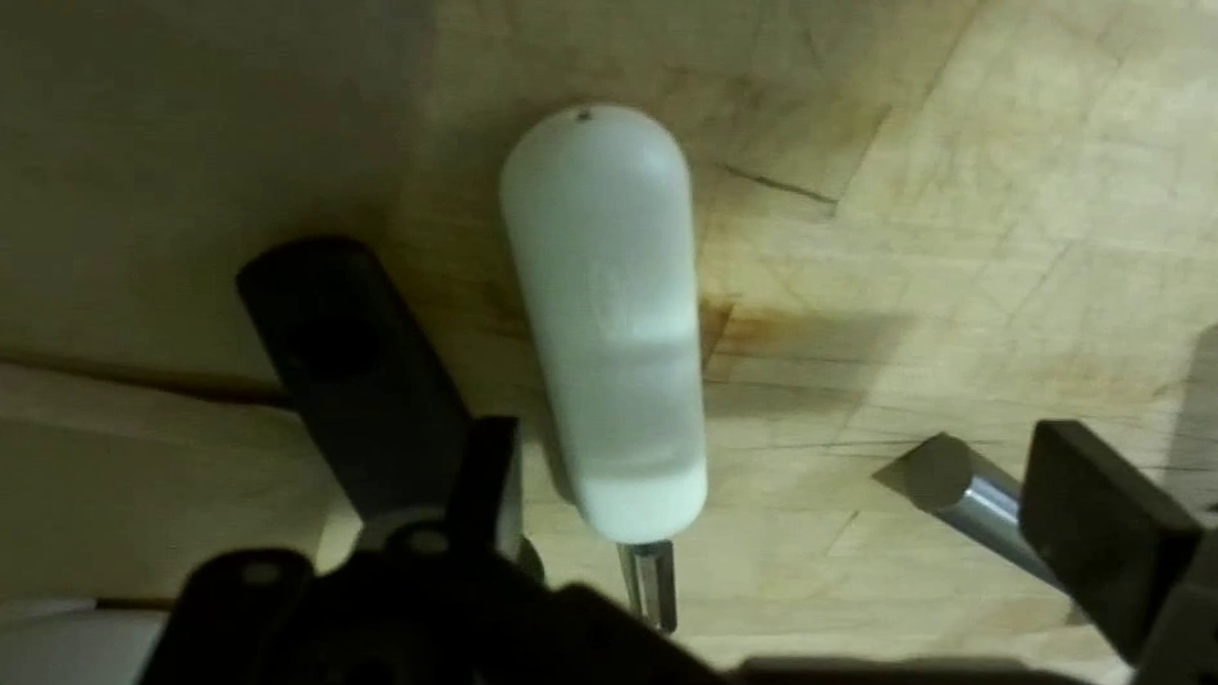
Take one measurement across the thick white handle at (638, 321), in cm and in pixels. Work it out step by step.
True size ~ 2.8 cm
Endpoints: (533, 330), (697, 317)
Size in pixels = sqrt((697 - 533)**2 + (330 - 317)**2) = 165 px
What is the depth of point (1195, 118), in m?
0.16
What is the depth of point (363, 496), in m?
0.18
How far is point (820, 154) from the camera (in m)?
0.16
